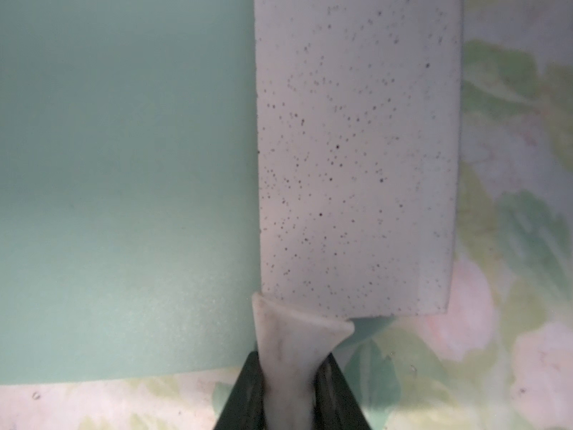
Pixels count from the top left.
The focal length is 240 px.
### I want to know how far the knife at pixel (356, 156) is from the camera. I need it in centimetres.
9 cm

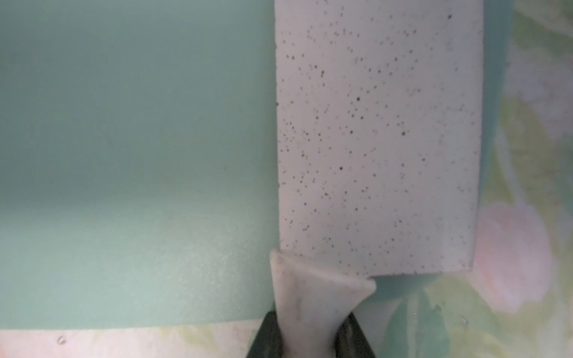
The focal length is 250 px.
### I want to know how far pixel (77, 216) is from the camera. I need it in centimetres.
11 cm

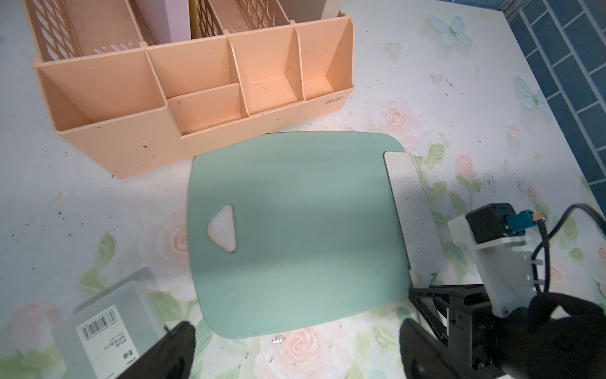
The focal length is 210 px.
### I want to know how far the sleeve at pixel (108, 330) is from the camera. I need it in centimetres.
20 cm

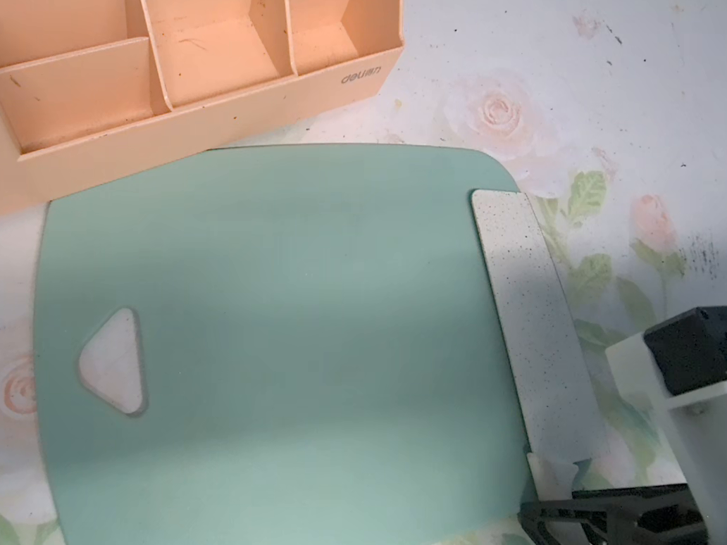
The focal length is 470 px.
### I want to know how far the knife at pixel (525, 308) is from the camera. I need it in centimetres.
36 cm

